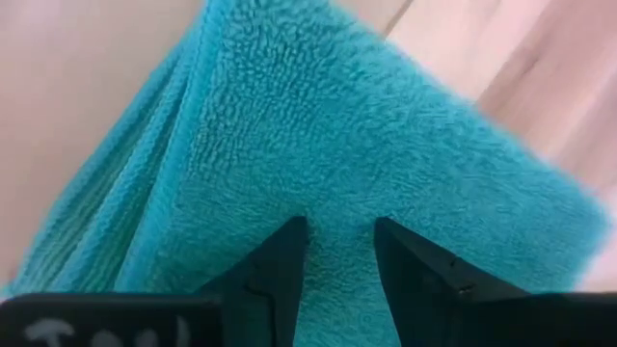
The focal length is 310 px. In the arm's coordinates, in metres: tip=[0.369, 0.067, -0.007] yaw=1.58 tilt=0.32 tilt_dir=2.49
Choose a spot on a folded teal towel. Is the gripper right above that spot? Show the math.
Folded teal towel: at (338, 207)
Where the gripper would land: (337, 226)
Gap right in the picture ≈ 0.001 m
Gap up in the picture ≈ 0.007 m
Picture right, in the arm's axes = (cos(yaw), sin(yaw)) = (cos(1.58), sin(1.58)) = (-0.009, 1.000)
Picture up, in the arm's axes = (-sin(yaw), cos(yaw)) = (-1.000, -0.009)
Move = gap right · picture right + gap up · picture up = 0.001 · (-0.009, 1.000) + 0.007 · (-1.000, -0.009) = (-0.007, 0.001) m
Target = tip + move = (0.369, 0.067) + (-0.007, 0.001) = (0.362, 0.068) m
Distance to move = √((-0.007)² + 0.001²) = 0.007 m
Lined up (within 0.02 m)? 0.007 < 0.02, so yes
